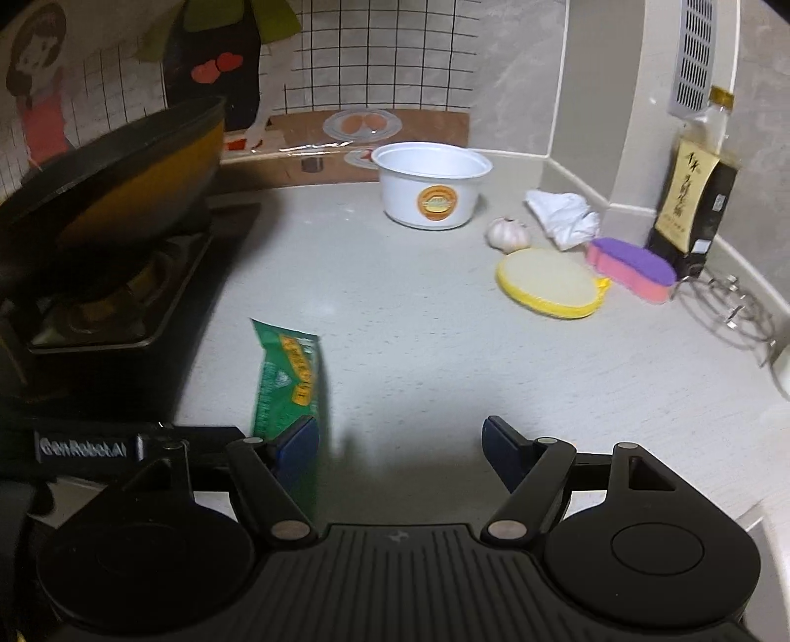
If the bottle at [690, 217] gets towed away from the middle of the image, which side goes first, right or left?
right
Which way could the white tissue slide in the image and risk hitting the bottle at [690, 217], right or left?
right
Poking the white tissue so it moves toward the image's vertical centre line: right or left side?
right
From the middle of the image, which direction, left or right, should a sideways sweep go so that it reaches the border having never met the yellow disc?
left
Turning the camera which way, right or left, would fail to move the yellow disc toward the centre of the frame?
left
